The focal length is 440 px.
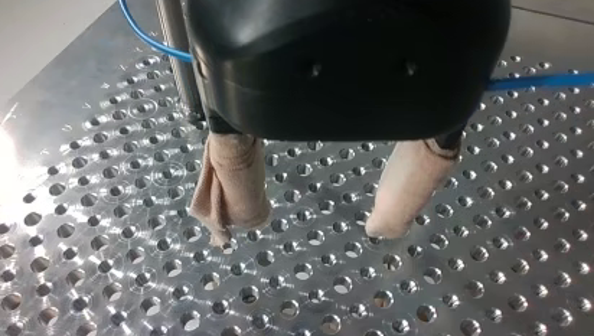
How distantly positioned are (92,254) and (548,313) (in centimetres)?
22.0

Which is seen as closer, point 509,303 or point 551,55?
point 509,303

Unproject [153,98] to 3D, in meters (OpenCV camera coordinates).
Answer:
(-0.092, -0.044, 0.285)

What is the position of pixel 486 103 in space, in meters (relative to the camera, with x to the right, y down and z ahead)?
(0.124, -0.043, 0.290)

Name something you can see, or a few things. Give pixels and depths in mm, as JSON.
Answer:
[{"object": "perforated metal table", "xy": [205, 299], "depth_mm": 204}, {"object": "thin metal post", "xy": [178, 67], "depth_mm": 247}]

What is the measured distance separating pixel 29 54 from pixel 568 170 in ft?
1.176

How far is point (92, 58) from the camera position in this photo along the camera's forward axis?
307mm

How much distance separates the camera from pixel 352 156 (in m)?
0.260

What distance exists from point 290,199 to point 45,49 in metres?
0.213

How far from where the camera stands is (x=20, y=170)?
24.7cm

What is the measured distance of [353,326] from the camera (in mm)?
197

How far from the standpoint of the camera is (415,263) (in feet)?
0.710

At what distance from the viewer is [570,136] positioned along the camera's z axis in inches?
10.74

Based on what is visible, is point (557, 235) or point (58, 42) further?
point (58, 42)

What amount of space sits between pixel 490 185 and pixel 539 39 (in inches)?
6.13

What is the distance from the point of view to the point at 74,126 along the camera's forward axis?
0.880 feet

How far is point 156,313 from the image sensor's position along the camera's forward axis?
19.9 centimetres

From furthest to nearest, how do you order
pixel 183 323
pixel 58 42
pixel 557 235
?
pixel 58 42 → pixel 557 235 → pixel 183 323
